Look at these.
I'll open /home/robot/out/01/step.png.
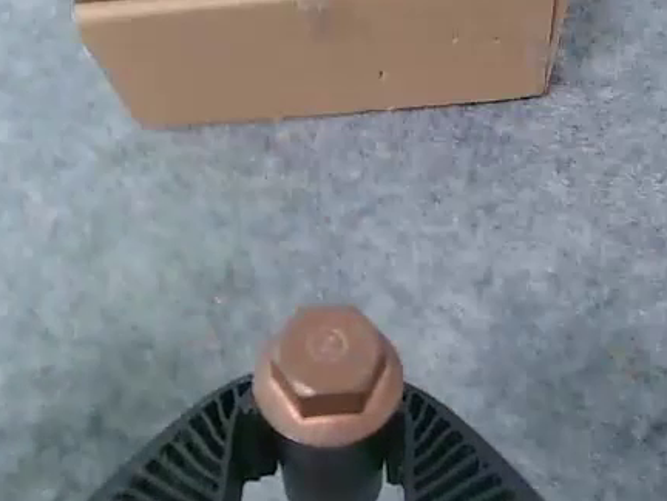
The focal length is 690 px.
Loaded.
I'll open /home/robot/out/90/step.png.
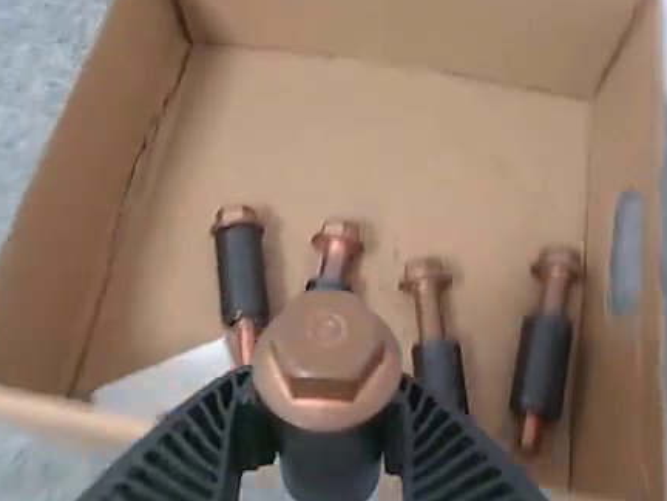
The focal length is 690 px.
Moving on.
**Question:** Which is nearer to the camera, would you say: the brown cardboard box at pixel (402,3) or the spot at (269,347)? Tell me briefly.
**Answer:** The spot at (269,347), it seems.

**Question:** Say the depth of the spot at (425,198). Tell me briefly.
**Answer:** 30.0 cm or so.

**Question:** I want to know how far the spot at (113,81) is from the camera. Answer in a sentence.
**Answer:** The depth is 27.1 cm.

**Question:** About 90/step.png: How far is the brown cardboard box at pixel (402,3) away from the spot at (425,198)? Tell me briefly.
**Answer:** Around 8.2 cm, point to point.

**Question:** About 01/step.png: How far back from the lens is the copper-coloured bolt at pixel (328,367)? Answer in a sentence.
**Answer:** It's 10.8 cm away.

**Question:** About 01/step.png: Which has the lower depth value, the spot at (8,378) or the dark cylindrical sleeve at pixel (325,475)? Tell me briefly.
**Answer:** Looks like the dark cylindrical sleeve at pixel (325,475).

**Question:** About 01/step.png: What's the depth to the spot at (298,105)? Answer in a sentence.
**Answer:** The camera is 31.4 cm from the spot at (298,105).

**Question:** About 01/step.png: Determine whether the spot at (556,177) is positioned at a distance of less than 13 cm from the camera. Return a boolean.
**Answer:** false

